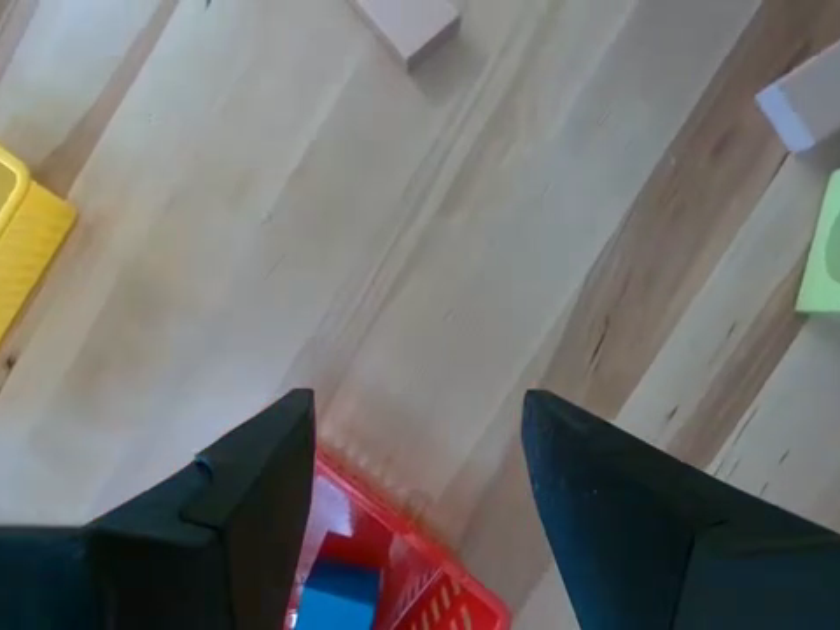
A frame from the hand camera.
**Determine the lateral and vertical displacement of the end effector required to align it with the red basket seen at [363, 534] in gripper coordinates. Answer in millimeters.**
To line the gripper up with the red basket seen at [363, 534] in its own frame, it should move 17 millimeters to the left and 123 millimeters down.

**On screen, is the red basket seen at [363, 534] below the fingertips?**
Yes.

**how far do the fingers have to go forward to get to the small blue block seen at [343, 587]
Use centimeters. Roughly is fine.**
The small blue block seen at [343, 587]: 9 centimeters.

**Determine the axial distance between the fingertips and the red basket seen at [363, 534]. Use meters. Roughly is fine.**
Roughly 0.11 meters ahead of the tips.

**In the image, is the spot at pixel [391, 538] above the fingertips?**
No.

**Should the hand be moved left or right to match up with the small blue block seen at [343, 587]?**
Confirmed: left.

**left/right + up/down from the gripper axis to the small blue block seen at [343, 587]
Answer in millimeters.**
The gripper should go 24 millimeters to the left and 129 millimeters down.

